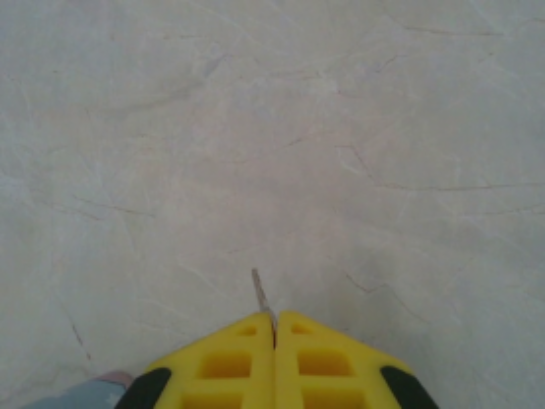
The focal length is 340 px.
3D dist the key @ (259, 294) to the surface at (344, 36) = 11.6 centimeters
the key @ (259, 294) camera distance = 13.1 centimeters
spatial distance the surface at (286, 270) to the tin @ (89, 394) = 9.6 centimeters
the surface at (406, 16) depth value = 14.1 centimeters
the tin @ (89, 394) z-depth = 13.6 centimeters
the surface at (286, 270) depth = 13.0 centimeters
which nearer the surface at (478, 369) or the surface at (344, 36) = The surface at (478, 369)
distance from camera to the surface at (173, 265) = 14.2 centimeters
